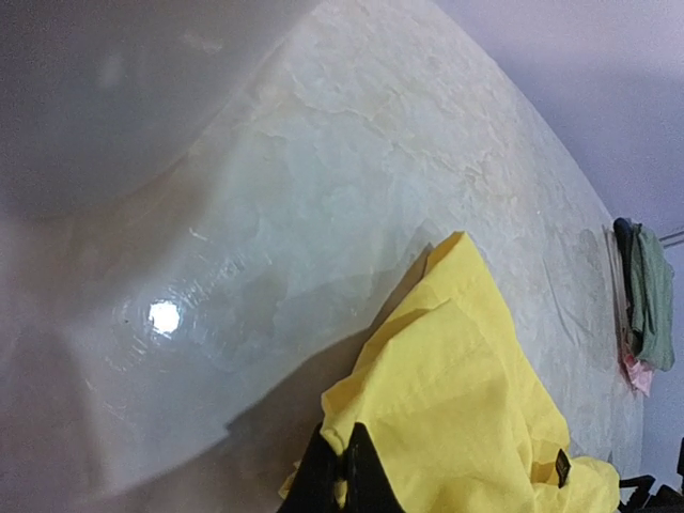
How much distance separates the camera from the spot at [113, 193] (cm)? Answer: Around 10.3 cm
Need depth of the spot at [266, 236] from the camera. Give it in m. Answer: Around 0.135 m
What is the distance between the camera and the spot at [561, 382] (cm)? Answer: Around 26.6 cm
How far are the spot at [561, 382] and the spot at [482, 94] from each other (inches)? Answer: Around 10.8 in
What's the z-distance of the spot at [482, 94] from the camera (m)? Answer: Around 0.307 m
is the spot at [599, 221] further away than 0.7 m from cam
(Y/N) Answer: N
